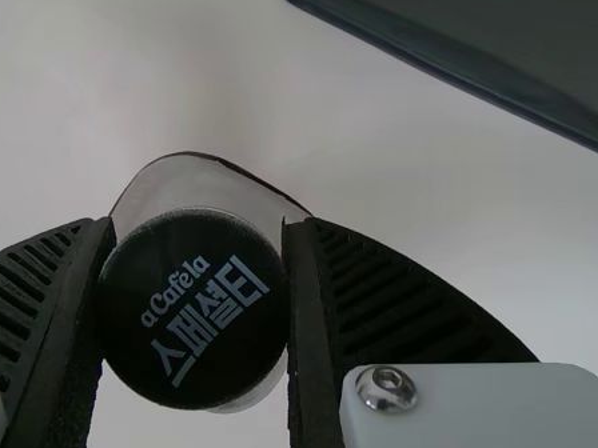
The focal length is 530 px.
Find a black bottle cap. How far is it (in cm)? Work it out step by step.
Pixel: (192, 300)
Edge pixels: (193, 210), (193, 408)
Size in the image = 408 - 210 = 198 px
Real size: about 3.8 cm
Distance = focal length * real size / size in the image = 530 * 3.8 / 198 = 10.2 cm
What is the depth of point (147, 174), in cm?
30.7
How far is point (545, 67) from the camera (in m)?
0.265
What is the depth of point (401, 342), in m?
0.077
